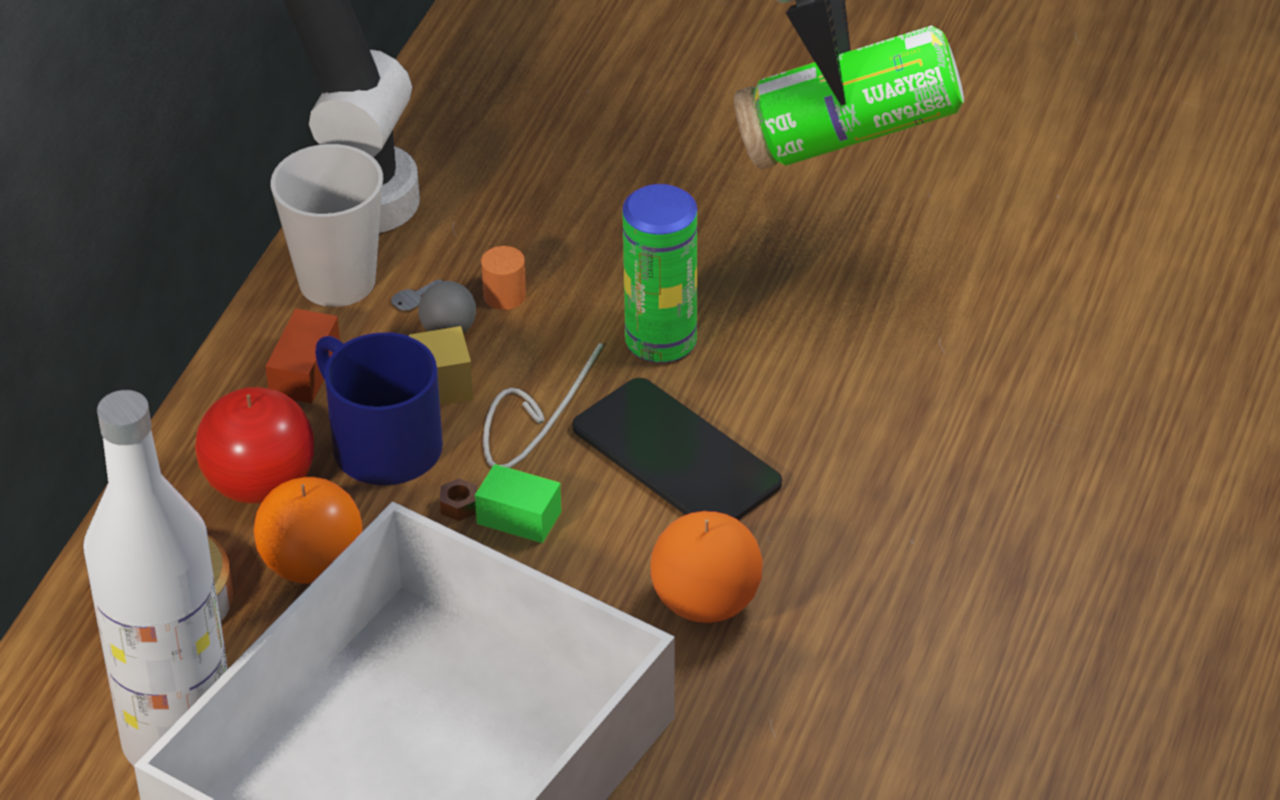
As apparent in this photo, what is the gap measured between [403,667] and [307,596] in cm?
9.6

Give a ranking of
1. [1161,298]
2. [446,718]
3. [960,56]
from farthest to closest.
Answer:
[960,56]
[1161,298]
[446,718]

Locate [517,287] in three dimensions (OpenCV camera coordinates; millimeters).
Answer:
(-92, -84, 2429)

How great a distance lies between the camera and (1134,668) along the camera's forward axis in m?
2.177

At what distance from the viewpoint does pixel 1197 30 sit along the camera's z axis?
8.769ft

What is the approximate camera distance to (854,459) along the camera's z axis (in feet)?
7.616

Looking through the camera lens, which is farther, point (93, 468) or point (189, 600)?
point (93, 468)

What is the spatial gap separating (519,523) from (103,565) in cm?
36.4

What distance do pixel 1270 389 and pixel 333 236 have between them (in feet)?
2.275

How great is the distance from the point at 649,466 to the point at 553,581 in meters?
0.200

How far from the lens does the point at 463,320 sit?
7.851ft

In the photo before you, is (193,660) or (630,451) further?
(630,451)

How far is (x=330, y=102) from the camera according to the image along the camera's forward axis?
242.1 cm

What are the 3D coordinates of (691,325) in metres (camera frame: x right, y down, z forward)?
(0.038, -0.055, 2.381)

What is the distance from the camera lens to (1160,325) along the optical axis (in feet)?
7.933

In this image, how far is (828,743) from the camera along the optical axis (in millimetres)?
2133

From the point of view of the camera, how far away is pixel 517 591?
2155mm
